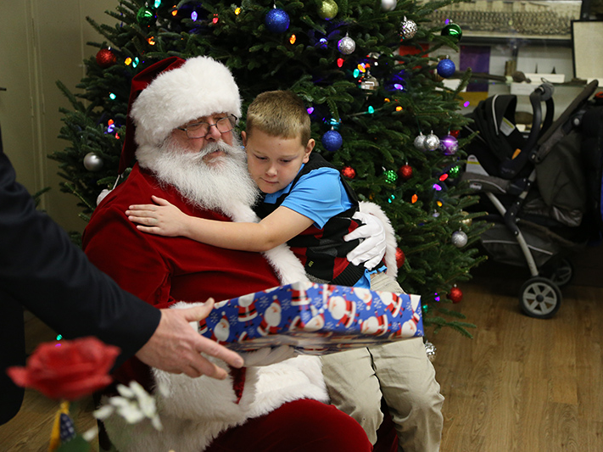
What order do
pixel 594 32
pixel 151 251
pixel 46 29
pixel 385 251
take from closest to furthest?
pixel 151 251 < pixel 385 251 < pixel 46 29 < pixel 594 32

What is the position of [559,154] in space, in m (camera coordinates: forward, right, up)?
(3.44, 1.63, 0.45)

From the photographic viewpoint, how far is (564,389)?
268 centimetres

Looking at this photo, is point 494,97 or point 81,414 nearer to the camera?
point 81,414

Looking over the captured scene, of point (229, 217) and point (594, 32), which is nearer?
point (229, 217)

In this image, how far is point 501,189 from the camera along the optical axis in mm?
3569

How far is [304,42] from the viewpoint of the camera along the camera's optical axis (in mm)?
2383

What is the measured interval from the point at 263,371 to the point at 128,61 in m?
1.65

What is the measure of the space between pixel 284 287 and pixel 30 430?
6.38ft

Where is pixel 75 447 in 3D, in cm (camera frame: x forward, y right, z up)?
(57, -23, -23)

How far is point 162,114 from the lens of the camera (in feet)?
5.22

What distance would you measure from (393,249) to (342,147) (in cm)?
55

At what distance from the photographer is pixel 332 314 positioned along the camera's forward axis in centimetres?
97

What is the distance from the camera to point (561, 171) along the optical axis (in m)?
3.44

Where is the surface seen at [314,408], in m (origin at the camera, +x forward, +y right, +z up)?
(1.40, 0.03, -0.47)

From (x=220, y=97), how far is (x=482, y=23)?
11.8 ft

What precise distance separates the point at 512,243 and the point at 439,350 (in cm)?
98

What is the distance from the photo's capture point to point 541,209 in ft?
11.6

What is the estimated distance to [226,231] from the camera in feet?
4.97

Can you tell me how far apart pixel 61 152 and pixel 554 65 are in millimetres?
3785

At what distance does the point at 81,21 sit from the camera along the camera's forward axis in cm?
376

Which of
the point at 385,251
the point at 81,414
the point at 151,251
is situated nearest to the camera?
the point at 151,251

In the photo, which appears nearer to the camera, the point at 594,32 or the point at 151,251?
the point at 151,251
